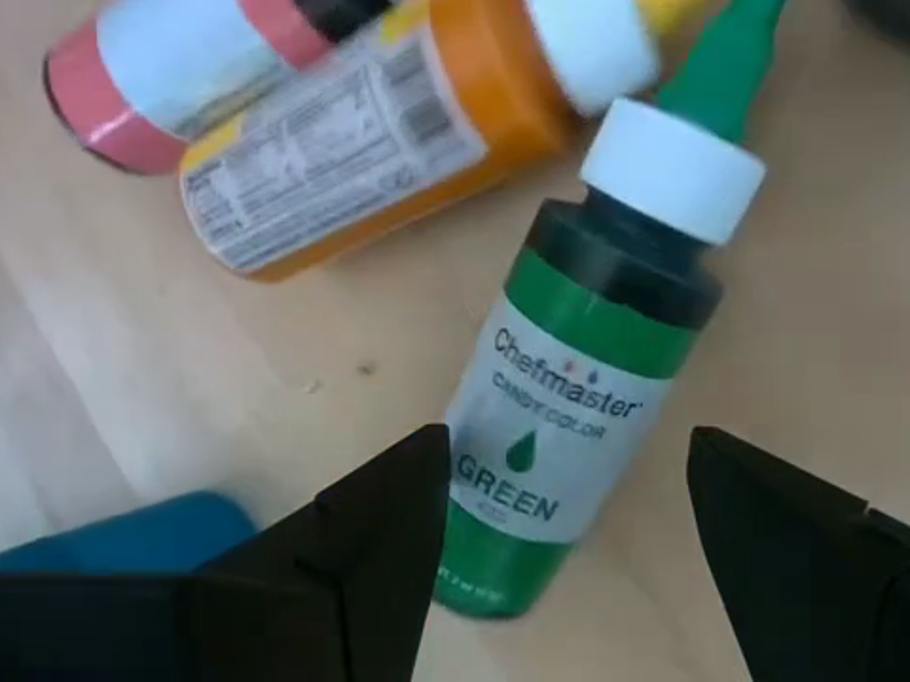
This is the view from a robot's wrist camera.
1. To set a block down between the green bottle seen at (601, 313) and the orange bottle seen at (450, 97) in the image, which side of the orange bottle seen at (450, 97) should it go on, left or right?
right
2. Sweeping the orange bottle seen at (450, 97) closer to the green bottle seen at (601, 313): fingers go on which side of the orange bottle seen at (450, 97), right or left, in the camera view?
left
